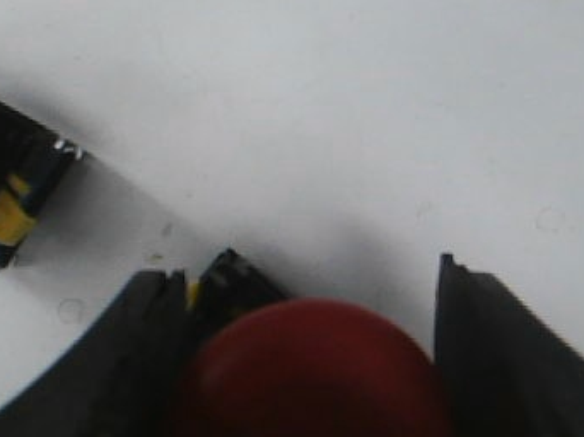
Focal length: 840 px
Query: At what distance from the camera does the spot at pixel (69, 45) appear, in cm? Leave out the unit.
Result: 18.4
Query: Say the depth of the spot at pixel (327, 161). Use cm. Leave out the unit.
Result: 18.4
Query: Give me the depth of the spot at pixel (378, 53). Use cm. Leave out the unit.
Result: 18.6
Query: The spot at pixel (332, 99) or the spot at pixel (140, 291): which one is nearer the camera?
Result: spot at pixel (140, 291)
